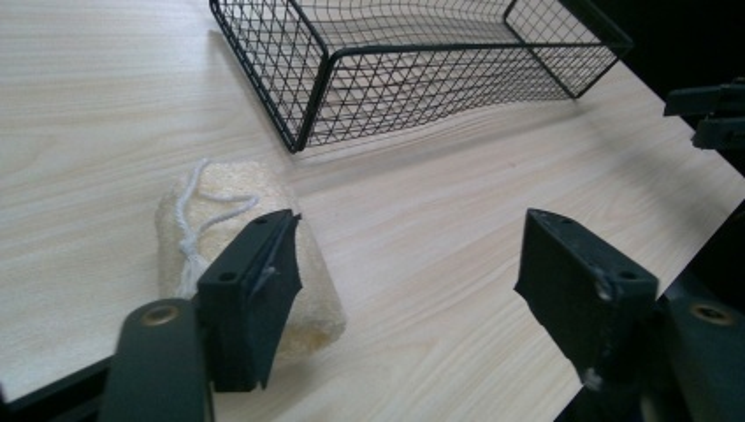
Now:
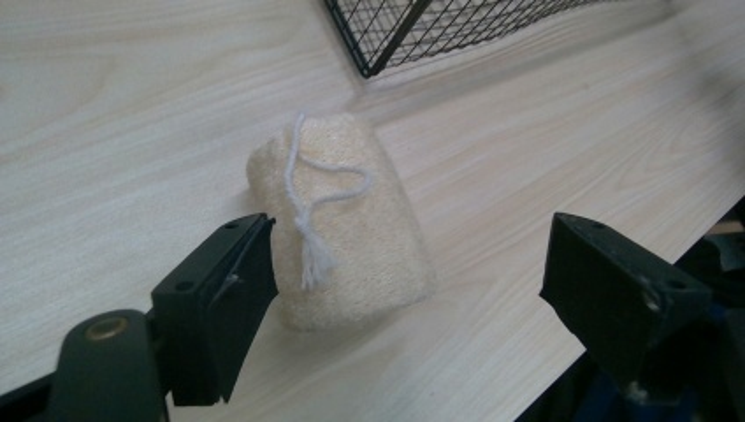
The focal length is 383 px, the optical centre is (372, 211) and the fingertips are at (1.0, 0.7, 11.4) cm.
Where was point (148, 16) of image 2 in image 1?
[95, 107]
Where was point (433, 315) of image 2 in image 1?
[364, 380]
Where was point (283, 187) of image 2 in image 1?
[176, 215]
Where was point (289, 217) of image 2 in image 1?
[177, 243]
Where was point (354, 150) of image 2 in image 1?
[253, 187]
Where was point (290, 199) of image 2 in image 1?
[179, 224]
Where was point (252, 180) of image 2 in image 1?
[157, 224]
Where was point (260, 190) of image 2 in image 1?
[161, 227]
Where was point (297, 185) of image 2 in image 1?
[191, 215]
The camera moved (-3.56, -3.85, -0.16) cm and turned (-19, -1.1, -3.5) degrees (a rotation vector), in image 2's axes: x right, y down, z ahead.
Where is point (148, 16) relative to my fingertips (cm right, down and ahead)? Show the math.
Same point in image 1: (95, 107)
Lens distortion: small
With the camera's turn undone = (95, 107) rotated by (19, 1.1, 3.5) degrees = (71, -67)
Shift in y = -67 - 16 = -83 px
Pixels from centre = -67 - 211 = -278 px
Depth = (focal length · move down - pixels from centre · move ahead) / shift = (383 · (-3.85) - (-278) · (-0.16)) / (-83) = (-1474.55 - 44.48) / (-83) = -1519.03 / (-83) = 18.3 cm
Right of the camera ≈ -10.9 cm
Down from the camera ≈ -9.5 cm
From the fingertips = (right, down, depth) - fingertips = (-10.9, -9.5, 18.3) - (1.0, 0.7, 11.4) = (-11.9, -10.2, 6.9) cm
Is that point where the fingertips would close? no
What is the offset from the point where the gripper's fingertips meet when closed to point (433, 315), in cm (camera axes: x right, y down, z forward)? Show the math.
Same point in image 1: (364, 380)
Lens distortion: small
With the camera's turn undone = (364, 380) rotated by (19, 1.1, 3.5) degrees = (366, 243)
Shift in y = 243 - 315 = -72 px
Pixels from centre = 243 - 211 = 32 px
Depth = (focal length · move down - pixels from centre · move ahead) / shift = (383 · (-3.85) - 32 · (-0.16)) / (-72) = (-1474.55 - (-5.12)) / (-72) = -1469.43 / (-72) = 20.4 cm
Right of the camera = (x - centre x) · depth / focal length = (433 - 372) · 20.4 / 383 = 3.2 cm
Down from the camera = (y - centre y) · depth / focal length = (315 - 211) · 20.4 / 383 = 5.5 cm
From the fingertips = (right, down, depth) - fingertips = (3.2, 5.5, 20.4) - (1.0, 0.7, 11.4) = (2.2, 4.8, 9.0) cm
Is that point where the fingertips would close? no
